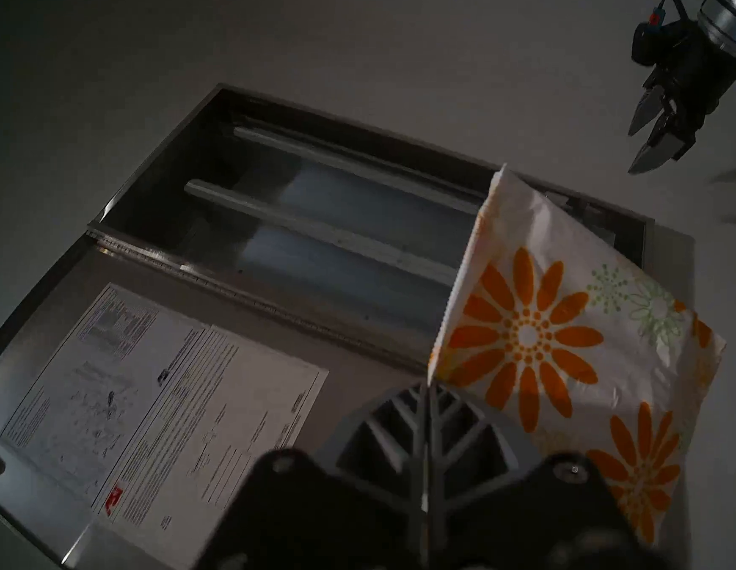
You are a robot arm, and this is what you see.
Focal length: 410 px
direct distance the surface at (577, 249)–the surface at (143, 462) (cm) ... 39.7
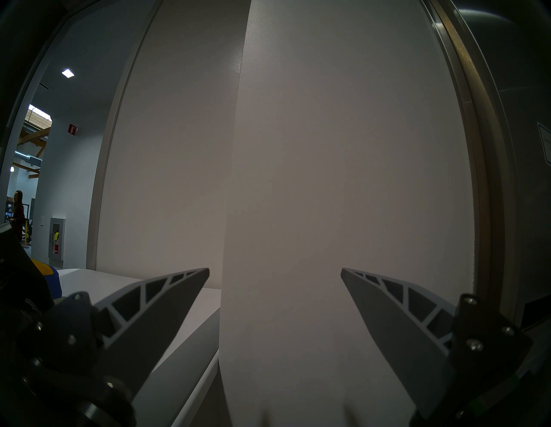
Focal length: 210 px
direct distance the surface at (335, 84)–the surface at (264, 334) (cm) ... 28.7
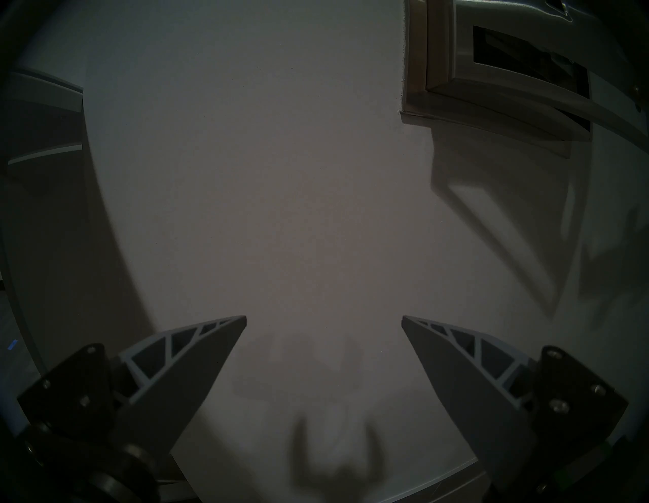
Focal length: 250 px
direct distance the surface at (563, 327)–the surface at (382, 364) (cm) ... 51.5
